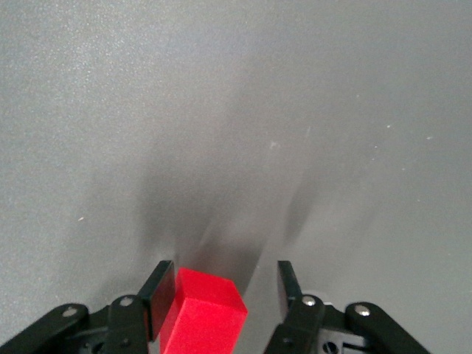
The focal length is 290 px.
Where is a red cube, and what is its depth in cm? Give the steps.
Position in the image: (203, 322)
Edges: (170, 309), (240, 330)
Apparent size = √((240 − 170)² + (330 − 309)²) = 73 px
Actual size ≈ 3.7 cm
Depth = focal length × actual size / apparent size = 290 × 3.7 / 73 = 14.7 cm
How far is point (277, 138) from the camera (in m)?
0.178
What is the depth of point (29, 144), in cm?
14.2
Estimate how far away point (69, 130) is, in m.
0.147
